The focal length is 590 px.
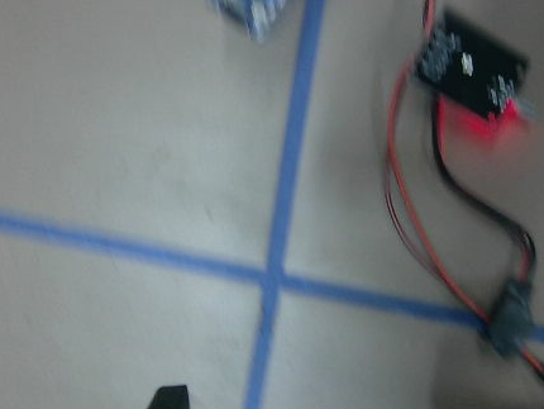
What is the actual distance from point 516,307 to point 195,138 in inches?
7.43

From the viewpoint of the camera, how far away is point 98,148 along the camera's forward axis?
1.051ft

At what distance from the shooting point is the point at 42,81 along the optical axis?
1.038 feet

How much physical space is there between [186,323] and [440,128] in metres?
0.176

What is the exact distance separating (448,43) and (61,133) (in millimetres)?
206

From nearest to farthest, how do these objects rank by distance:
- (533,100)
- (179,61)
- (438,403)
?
(533,100) < (179,61) < (438,403)

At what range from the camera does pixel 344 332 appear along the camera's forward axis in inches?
12.74

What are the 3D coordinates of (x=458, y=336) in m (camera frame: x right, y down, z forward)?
(0.101, 0.072, 0.314)

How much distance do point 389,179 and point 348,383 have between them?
118 mm

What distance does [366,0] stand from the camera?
0.283 metres

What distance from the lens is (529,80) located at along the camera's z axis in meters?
0.280

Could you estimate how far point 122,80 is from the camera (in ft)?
1.017

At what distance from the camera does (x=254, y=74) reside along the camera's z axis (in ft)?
0.981

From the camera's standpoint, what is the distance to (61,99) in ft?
1.040

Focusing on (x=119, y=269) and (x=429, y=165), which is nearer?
(x=429, y=165)

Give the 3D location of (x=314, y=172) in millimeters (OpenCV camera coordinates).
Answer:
(22, -17, 306)

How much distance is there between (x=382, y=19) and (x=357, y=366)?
18.7 cm

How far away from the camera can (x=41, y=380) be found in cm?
35.8

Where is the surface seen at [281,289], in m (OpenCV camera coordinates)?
(0.005, 0.046, 0.323)

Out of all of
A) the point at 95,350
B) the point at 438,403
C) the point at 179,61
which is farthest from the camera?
the point at 95,350

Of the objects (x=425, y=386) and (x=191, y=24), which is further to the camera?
(x=425, y=386)

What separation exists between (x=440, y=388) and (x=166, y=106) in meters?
0.213
